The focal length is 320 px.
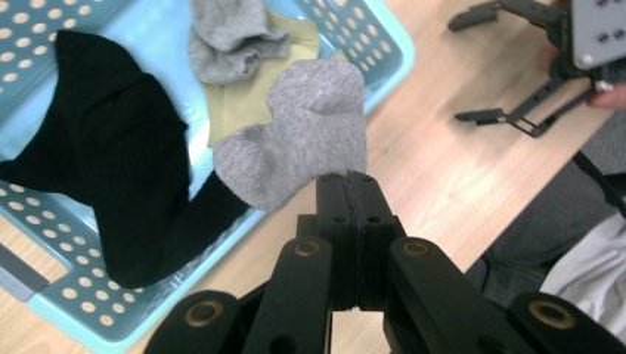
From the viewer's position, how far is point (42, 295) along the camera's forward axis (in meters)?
0.201

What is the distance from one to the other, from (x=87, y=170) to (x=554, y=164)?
441 mm

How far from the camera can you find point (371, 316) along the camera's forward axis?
1.062ft

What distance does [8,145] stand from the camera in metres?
0.261

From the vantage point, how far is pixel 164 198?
0.275m

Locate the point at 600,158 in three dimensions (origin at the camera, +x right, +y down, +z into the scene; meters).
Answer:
(1.010, -0.066, 1.119)

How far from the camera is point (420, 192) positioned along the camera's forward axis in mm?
319

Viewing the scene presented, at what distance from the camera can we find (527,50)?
0.320m

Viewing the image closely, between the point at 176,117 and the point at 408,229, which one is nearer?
the point at 176,117

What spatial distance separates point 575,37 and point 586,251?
32.5 cm

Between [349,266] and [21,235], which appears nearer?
[349,266]

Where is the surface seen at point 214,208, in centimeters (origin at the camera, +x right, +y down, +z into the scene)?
(-8.3, 2.6, 27.0)

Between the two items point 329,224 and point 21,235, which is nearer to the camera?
point 329,224

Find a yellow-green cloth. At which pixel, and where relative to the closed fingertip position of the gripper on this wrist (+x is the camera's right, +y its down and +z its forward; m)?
[247, 95], offset (-0.067, -0.079, 0.163)

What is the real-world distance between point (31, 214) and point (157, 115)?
11.8 centimetres

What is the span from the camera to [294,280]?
61 mm

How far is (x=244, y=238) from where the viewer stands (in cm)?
29.8

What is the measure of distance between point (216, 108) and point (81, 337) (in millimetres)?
190
